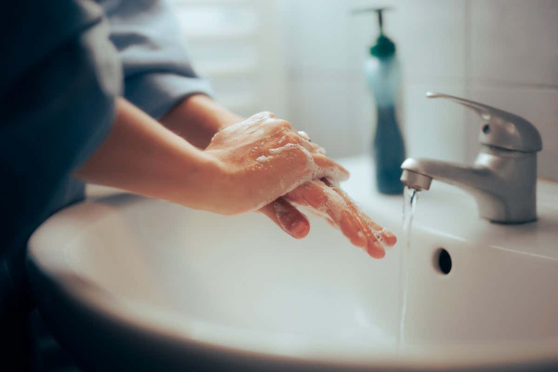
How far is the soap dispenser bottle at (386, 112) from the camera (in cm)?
73.4
